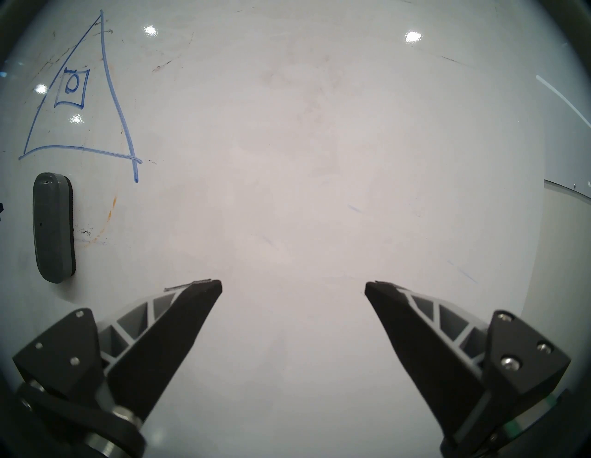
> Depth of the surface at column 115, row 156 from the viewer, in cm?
20.8 centimeters.
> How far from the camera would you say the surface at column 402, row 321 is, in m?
Maybe 0.078 meters.
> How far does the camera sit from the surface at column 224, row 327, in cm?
Roughly 22.1 centimeters.
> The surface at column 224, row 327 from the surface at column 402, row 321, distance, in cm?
About 19.4 centimeters, straight-line.
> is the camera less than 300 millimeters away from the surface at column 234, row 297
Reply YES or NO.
YES
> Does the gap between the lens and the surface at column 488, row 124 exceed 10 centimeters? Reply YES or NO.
YES
